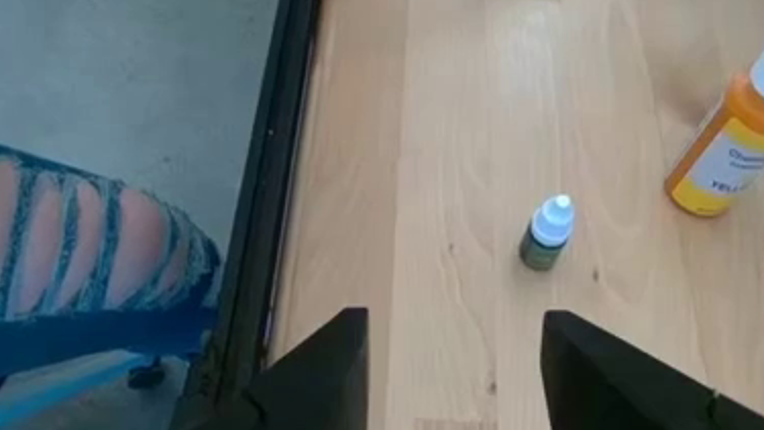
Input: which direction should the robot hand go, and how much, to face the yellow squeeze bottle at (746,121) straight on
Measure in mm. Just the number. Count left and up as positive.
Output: (-135, 0)
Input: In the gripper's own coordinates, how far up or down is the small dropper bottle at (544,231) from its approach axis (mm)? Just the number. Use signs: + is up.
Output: -47
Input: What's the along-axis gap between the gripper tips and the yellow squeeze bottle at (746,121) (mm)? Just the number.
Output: 181
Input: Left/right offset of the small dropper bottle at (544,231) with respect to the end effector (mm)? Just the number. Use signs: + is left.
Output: -52
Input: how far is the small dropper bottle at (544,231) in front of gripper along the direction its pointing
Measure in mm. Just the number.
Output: 175
